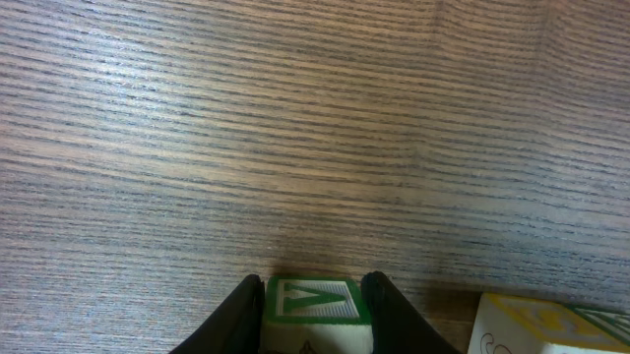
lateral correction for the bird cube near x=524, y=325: right
